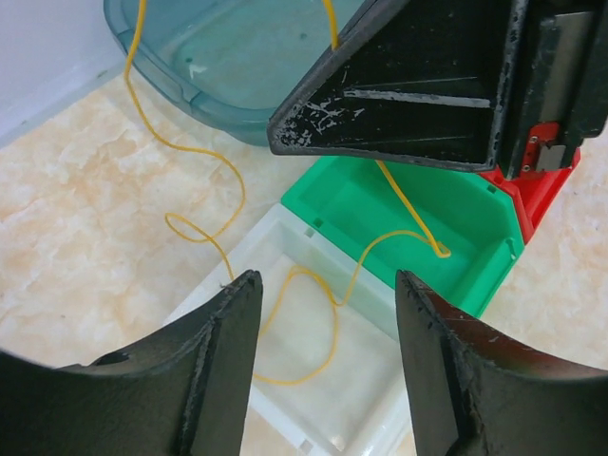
Looking through the camera, the spot at (x=234, y=309) is about 11 centimetres away.
The actual distance between the spot at (x=23, y=51) and the spot at (x=475, y=251) is close to 48 centimetres.
Measured in 3D, the distance from the spot at (x=138, y=322) to the spot at (x=234, y=309) is 29 centimetres.
The depth at the spot at (x=23, y=51) is 42 centimetres.
In this image, the depth of the spot at (x=6, y=178) is roughly 41 centimetres.
